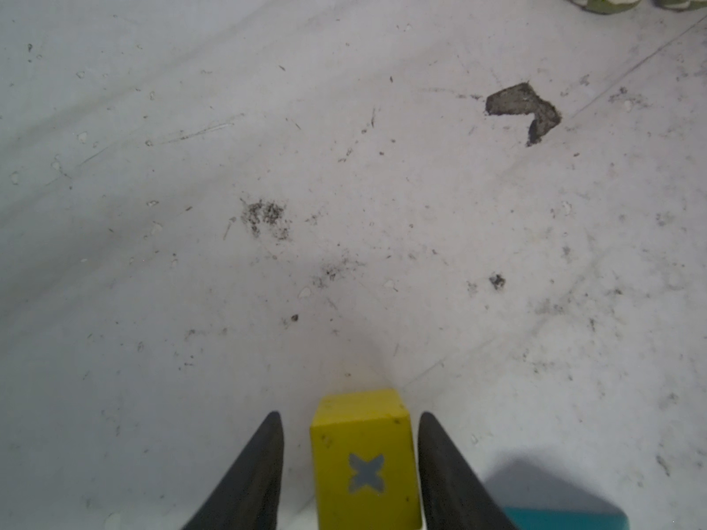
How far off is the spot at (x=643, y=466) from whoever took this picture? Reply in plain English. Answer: The spot at (x=643, y=466) lies at roughly 11.0 cm from the camera.
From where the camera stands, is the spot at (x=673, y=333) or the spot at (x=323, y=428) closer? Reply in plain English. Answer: Depth-wise, of the spot at (x=673, y=333) and the spot at (x=323, y=428), the nearer is the spot at (x=323, y=428).
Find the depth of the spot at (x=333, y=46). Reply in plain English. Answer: Along the camera's viewing axis, the spot at (x=333, y=46) is 13.7 cm out.
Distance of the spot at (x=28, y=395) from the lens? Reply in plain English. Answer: Along the camera's viewing axis, the spot at (x=28, y=395) is 11.9 cm out.
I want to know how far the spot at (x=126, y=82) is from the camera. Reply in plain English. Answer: From the lens, the spot at (x=126, y=82) is about 13.7 cm away.
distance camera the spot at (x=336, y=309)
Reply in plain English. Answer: From the lens, the spot at (x=336, y=309) is about 12.0 cm away.
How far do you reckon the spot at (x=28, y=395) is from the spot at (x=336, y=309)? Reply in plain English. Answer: The direct distance between the spot at (x=28, y=395) and the spot at (x=336, y=309) works out to 12.6 cm.
